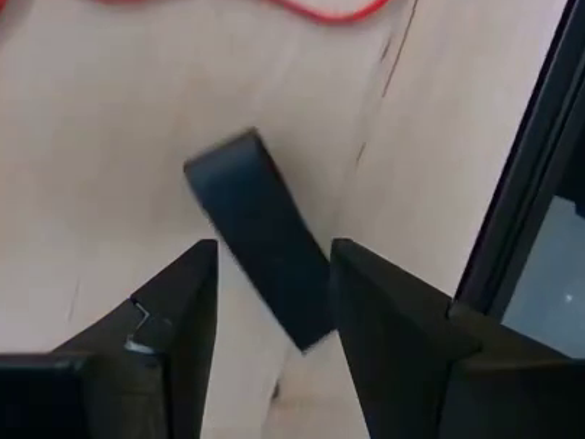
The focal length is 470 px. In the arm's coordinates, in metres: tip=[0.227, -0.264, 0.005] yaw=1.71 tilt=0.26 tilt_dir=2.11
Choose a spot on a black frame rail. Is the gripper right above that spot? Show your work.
Black frame rail: pixel (558, 135)
Spot straight below the gripper: (284, 264)
Gap right in the image ≈ 0.083 m
Gap up in the image ≈ 0.026 m
Image right, in the arm's axes = (cos(yaw), sin(yaw)) = (cos(1.71), sin(1.71)) = (-0.139, 0.990)
Image up, in the arm's axes = (-sin(yaw), cos(yaw)) = (-0.990, -0.139)
Move = gap right × image right + gap up × image up = 0.083 × (-0.139, 0.990) + 0.026 × (-0.990, -0.139) = (-0.037, 0.079) m
Target = tip + move = (0.227, -0.264) + (-0.037, 0.079) = (0.190, -0.185) m
Distance to move = √((-0.037)² + 0.079²) = 0.087 m
Lined up (within 0.02 m)? 0.087 ≥ 0.02, so no
